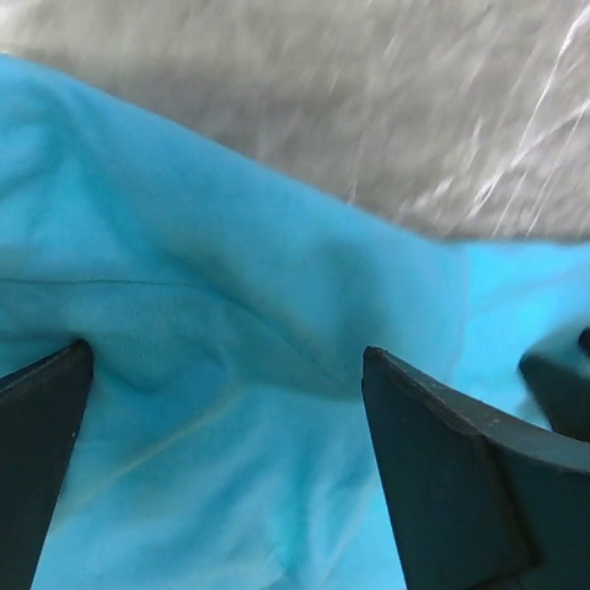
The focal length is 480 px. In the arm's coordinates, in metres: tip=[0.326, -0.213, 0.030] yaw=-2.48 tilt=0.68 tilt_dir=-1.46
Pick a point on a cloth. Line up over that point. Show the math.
Cloth: pixel (31, 214)
Going straight down, the gripper lands at: (209, 340)
Gap right in the picture ≈ -0.050 m
Gap up in the picture ≈ 0.044 m
Picture right, in the arm's axes = (cos(yaw), sin(yaw)) = (cos(-2.48), sin(-2.48)) = (-0.789, -0.614)
Picture up, in the arm's axes = (-sin(yaw), cos(yaw)) = (0.614, -0.789)
Move = gap right * picture right + gap up * picture up = -0.050 * (-0.789, -0.614) + 0.044 * (0.614, -0.789) = (0.066, -0.004) m
Target = tip + move = (0.326, -0.213) + (0.066, -0.004) = (0.392, -0.217) m
Length of the move = sqrt(0.066^2 + (-0.004)^2) = 0.066 m
Lined up before the move (within 0.02 m)? 0.066 >= 0.02, so no
